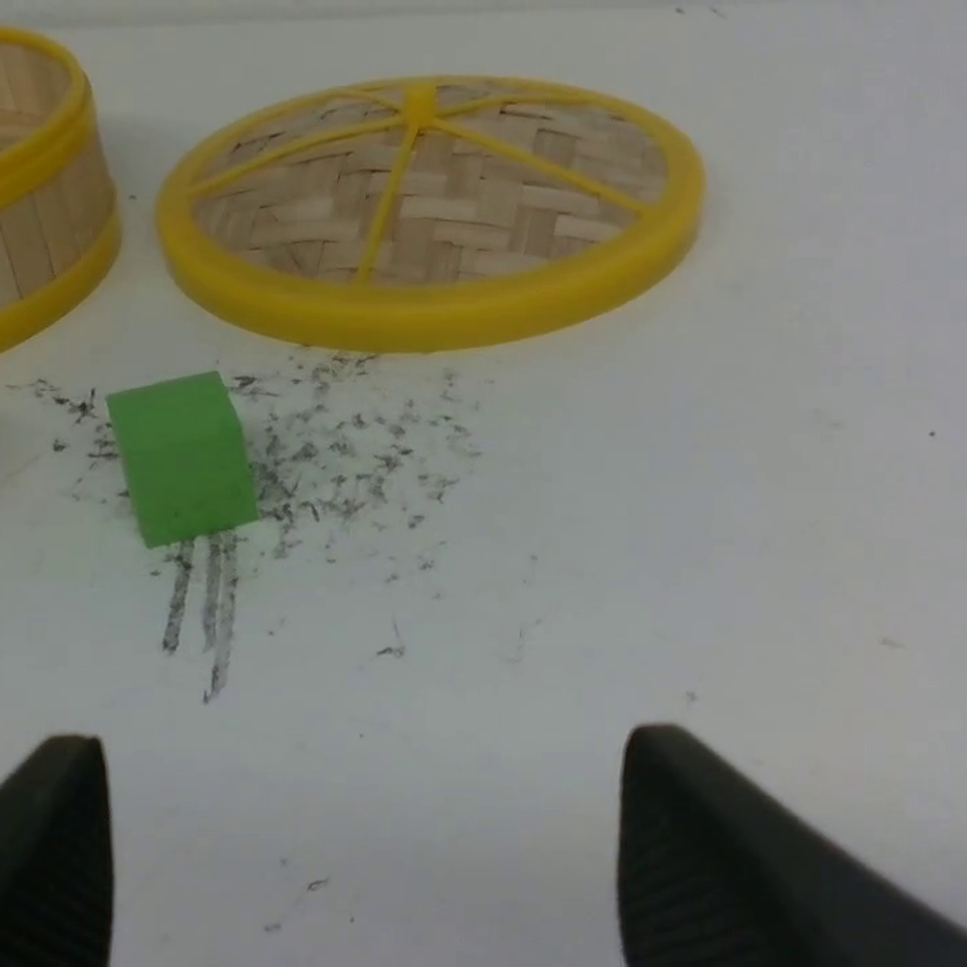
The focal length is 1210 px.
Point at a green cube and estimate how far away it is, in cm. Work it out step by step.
Pixel: (172, 418)
Endpoints: (165, 381), (203, 534)
Size in the image = sqrt((203 - 165)**2 + (534 - 381)**2) = 158 px
Physical size ~ 4.7 cm
Distance from the camera = focal length * physical size / size in the image = 1210 * 4.7 / 158 = 36.0 cm
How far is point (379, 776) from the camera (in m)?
0.28
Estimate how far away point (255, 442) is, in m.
0.40
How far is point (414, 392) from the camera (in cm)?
40.9
